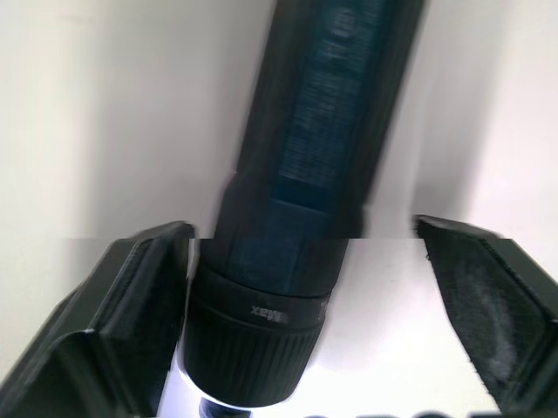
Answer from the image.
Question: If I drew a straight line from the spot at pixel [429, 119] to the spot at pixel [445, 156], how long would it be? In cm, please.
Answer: 1.2 cm

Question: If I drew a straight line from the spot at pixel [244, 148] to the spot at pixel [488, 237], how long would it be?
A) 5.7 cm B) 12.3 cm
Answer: A) 5.7 cm

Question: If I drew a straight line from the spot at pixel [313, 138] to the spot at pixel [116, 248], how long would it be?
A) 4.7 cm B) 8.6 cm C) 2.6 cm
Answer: A) 4.7 cm

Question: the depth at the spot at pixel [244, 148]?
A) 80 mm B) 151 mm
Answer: A) 80 mm

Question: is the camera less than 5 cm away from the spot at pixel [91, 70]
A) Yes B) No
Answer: B) No

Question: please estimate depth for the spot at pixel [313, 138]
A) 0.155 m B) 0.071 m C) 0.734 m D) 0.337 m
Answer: B) 0.071 m

